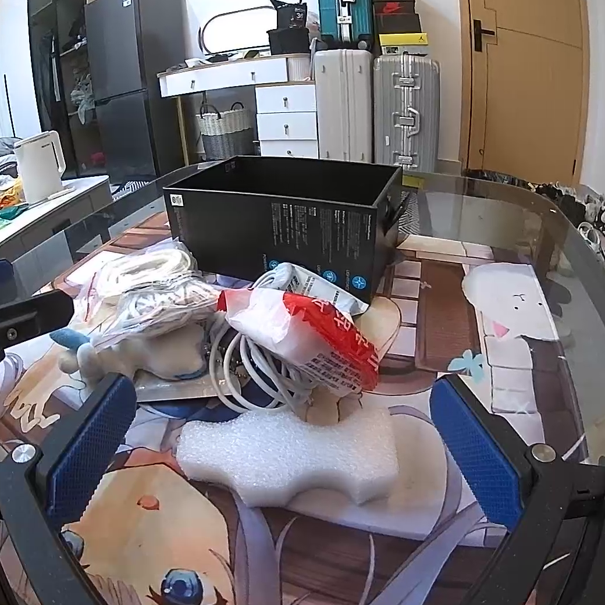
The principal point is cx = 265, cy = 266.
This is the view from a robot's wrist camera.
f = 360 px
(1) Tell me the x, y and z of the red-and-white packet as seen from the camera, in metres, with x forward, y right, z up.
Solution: (0.123, 0.008, -0.018)
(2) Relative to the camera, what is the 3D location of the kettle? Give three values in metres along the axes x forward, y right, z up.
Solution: (0.933, -0.799, 0.379)
